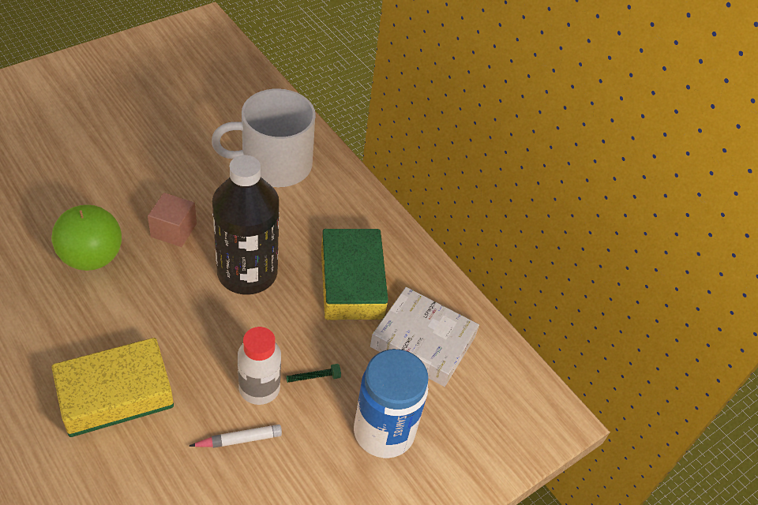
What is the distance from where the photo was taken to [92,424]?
833 millimetres

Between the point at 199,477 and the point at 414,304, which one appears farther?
the point at 414,304

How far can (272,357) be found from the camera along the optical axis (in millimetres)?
834

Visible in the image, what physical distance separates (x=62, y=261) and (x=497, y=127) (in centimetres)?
73.2

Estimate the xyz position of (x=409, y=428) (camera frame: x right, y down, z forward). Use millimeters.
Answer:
(28, 165, 816)

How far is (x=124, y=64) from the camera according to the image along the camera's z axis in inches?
46.43

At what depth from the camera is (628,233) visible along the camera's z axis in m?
1.248

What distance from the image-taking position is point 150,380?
0.846m

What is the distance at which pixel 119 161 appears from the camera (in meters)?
1.068

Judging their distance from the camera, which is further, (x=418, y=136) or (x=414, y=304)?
(x=418, y=136)

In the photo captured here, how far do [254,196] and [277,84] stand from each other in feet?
1.196

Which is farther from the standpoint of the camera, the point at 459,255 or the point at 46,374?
the point at 459,255

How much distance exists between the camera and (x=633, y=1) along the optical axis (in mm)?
1069

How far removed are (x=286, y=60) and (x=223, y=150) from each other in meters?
1.498

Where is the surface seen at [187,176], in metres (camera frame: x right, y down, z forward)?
(-0.233, -0.093, 1.064)

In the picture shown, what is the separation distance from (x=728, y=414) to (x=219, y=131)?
4.520 ft

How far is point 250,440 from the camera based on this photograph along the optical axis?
84.8cm

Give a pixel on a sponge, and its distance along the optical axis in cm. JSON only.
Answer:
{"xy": [112, 387], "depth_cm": 83.8}

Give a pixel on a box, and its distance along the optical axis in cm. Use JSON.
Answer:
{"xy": [425, 334], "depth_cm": 92.3}
